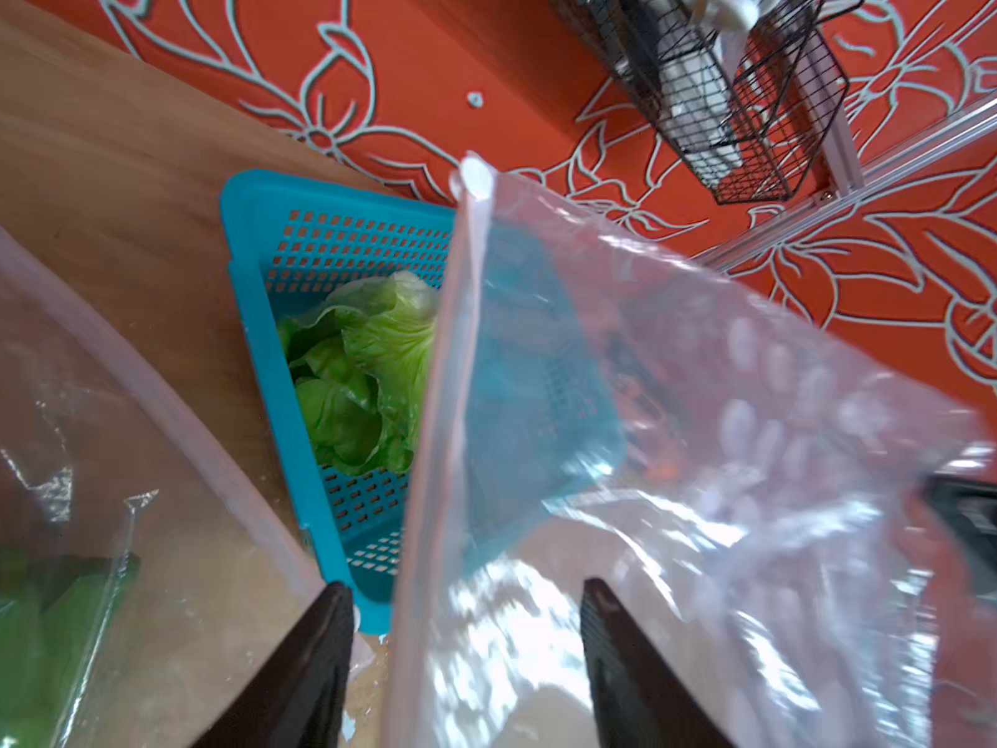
Q1. How far does the arm still need to advance before the fingertips are even with the teal basket near (314,235)?
A1. Approximately 255 mm

Q2. State the lateral offset of the teal basket near (314,235) with respect to the gripper tips.
A2. 111 mm to the left

